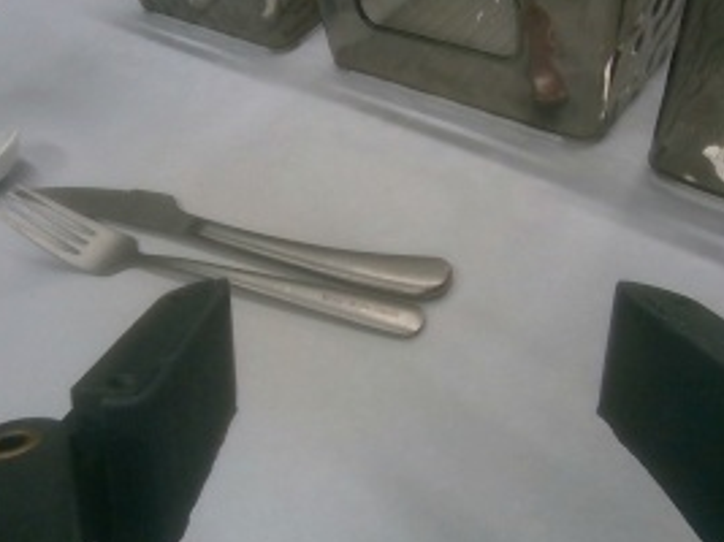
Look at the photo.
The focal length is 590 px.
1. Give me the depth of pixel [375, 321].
0.209 m
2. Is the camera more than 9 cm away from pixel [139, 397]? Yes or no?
no
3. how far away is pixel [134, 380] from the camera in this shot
0.069 m
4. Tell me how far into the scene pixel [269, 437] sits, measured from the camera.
0.191 m
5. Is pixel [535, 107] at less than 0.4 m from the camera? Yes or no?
yes
